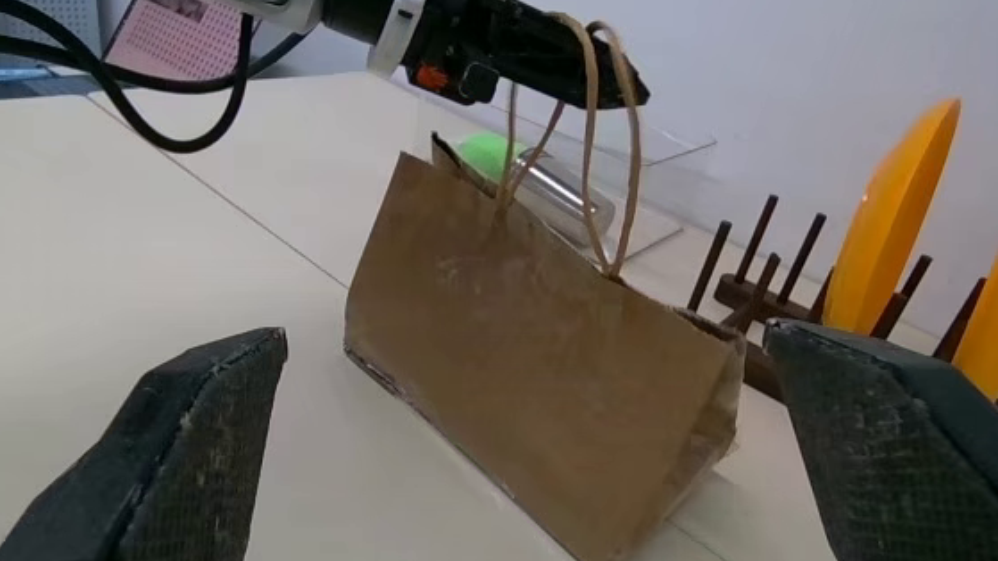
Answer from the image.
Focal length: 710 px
How big is the bag along its longest side?
A) 91mm B) 198mm C) 61mm D) 134mm
=> B) 198mm
